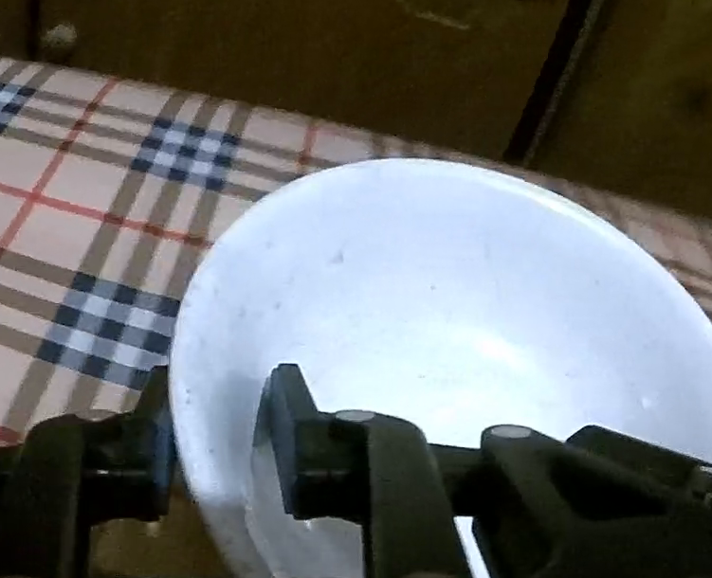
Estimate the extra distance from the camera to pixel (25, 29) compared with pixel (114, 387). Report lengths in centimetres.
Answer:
25.0
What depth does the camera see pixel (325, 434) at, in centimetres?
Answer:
11.3
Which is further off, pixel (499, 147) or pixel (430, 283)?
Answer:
pixel (499, 147)
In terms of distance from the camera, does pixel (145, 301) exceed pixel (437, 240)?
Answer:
yes
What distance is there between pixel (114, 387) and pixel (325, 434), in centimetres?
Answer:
12.7
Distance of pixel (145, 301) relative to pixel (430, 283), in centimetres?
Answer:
10.2
